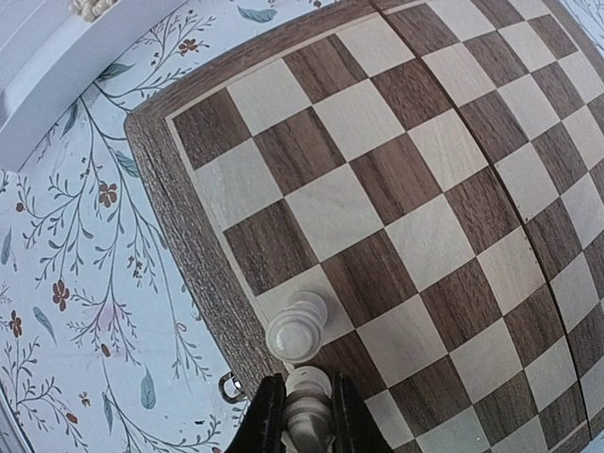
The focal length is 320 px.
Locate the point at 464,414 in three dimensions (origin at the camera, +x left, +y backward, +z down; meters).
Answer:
(-0.073, -0.115, 0.086)

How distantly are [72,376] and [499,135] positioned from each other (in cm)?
27.9

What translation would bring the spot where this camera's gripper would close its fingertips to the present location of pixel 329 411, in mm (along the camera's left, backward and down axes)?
(-5, 20, -4)

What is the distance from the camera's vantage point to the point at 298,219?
13.0cm

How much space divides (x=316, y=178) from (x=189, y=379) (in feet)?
0.401

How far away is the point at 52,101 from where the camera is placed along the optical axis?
0.160 metres

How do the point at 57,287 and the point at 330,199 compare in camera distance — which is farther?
the point at 57,287

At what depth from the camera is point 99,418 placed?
150 millimetres

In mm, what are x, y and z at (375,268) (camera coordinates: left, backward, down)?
(-29, -126, 18)

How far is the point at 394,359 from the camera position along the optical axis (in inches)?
4.76

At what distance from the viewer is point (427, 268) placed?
0.406ft

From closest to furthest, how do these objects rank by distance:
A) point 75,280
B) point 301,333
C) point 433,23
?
1. point 301,333
2. point 433,23
3. point 75,280

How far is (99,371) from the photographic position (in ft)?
0.504

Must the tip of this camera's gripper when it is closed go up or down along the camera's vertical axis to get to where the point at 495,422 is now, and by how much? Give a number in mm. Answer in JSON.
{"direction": "down", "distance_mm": 41}

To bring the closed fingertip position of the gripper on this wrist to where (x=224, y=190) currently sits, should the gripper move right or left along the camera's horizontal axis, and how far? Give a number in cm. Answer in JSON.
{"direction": "left", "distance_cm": 3.5}

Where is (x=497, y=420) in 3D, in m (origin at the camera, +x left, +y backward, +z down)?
(-0.091, -0.113, 0.092)

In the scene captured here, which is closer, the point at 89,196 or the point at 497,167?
the point at 497,167

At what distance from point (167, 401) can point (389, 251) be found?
0.467ft

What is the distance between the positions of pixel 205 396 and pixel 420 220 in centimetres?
13.8

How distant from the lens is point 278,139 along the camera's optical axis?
134mm

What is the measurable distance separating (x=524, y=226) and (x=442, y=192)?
0.144 feet

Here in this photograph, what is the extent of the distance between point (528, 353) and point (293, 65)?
0.567 feet

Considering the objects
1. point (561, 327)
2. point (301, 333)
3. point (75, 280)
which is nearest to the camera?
point (301, 333)

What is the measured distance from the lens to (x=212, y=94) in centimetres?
13.9

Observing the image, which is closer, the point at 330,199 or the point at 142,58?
the point at 330,199

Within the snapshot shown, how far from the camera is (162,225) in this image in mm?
135

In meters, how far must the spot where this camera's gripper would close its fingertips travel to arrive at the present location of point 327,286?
0.044
